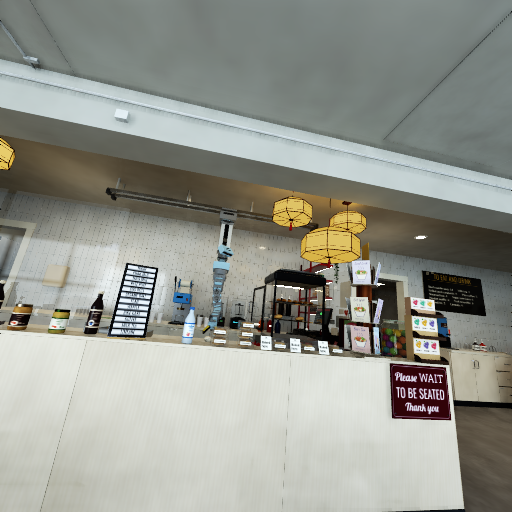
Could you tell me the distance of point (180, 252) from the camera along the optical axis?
3.87 meters

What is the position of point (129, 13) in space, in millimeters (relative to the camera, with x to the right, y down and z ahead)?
(-676, -1295, 1175)

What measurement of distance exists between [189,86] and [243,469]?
7.959 ft

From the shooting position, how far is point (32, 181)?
10.292ft

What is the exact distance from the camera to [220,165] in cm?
175.8

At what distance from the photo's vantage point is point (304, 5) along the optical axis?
3.529ft

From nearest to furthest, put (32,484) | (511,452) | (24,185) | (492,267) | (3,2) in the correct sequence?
(32,484) → (3,2) → (511,452) → (24,185) → (492,267)

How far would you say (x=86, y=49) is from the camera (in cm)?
137.0

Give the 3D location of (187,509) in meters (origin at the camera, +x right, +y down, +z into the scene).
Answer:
(-0.356, 1.319, 1.145)

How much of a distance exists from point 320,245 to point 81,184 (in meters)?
3.33

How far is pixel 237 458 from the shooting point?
123.4 cm

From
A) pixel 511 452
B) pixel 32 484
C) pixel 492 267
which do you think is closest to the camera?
pixel 32 484

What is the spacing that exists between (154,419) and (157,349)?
0.36 m

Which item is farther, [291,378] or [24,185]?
[24,185]

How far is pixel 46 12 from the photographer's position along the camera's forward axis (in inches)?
47.55

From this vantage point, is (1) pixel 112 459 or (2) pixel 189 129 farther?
(2) pixel 189 129

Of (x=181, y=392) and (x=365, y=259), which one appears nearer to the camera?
(x=181, y=392)

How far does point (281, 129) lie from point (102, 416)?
2208mm

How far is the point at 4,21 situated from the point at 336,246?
264.1cm

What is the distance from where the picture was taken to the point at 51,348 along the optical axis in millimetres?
1196

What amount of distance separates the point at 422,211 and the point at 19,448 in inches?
128.79

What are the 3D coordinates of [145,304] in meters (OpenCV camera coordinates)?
(-0.709, 0.311, 1.411)

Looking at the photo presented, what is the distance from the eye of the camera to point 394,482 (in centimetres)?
135.1
